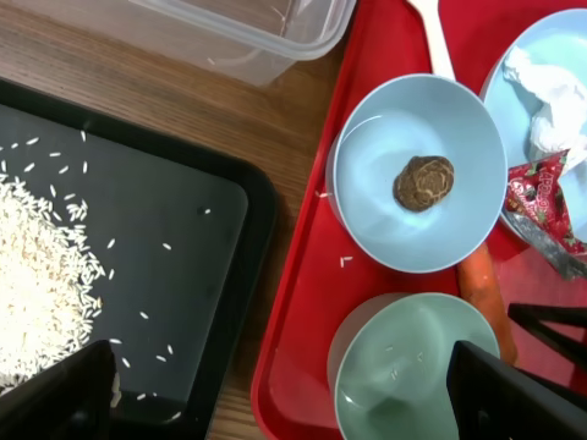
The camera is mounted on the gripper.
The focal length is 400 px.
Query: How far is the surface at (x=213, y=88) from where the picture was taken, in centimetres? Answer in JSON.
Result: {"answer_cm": 25.1}
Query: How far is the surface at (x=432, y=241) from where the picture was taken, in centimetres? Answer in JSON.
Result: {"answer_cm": 27.2}
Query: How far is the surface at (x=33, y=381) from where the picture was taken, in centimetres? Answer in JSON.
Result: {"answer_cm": 7.0}
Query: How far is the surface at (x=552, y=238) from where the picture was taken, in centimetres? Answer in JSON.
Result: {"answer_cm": 28.2}
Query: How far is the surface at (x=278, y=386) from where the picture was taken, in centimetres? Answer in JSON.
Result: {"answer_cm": 27.2}
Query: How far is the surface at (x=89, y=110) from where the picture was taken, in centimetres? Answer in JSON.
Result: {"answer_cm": 22.2}
